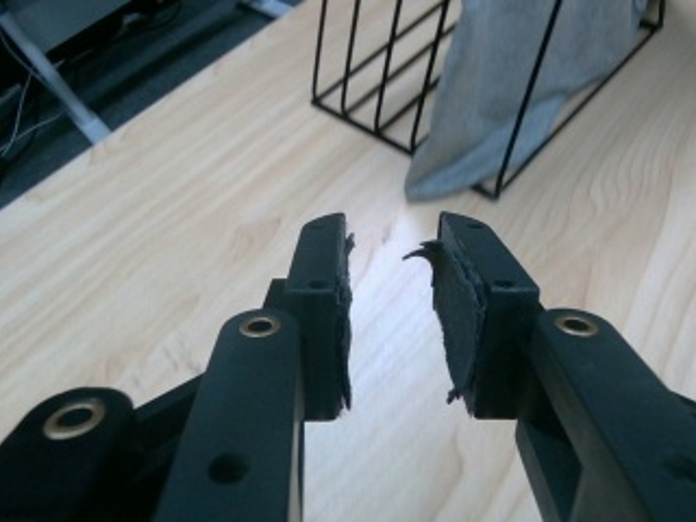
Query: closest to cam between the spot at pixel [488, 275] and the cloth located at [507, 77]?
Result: the spot at pixel [488, 275]
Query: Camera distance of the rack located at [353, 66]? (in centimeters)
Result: 36.7 cm
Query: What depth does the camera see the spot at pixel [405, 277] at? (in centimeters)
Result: 25.2 cm
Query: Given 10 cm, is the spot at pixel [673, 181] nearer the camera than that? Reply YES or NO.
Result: NO
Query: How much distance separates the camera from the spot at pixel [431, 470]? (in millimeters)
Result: 197 mm
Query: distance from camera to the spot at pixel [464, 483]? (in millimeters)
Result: 192 mm
